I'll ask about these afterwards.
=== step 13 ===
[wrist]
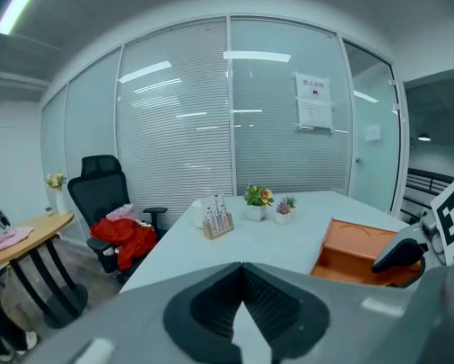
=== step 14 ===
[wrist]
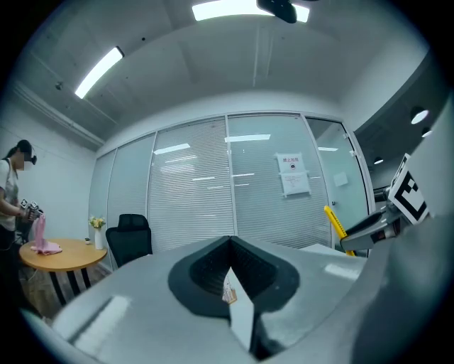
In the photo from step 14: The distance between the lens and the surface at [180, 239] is 39.6 in.
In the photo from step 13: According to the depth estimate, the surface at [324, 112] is 35.4 in from the camera.
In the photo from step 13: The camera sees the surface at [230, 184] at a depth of 42.0 in.
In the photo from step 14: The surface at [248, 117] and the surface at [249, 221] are 49.4 in apart.
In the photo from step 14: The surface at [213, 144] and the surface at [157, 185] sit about 33.5 in from each other.
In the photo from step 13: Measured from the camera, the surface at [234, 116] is 38.7 in away.
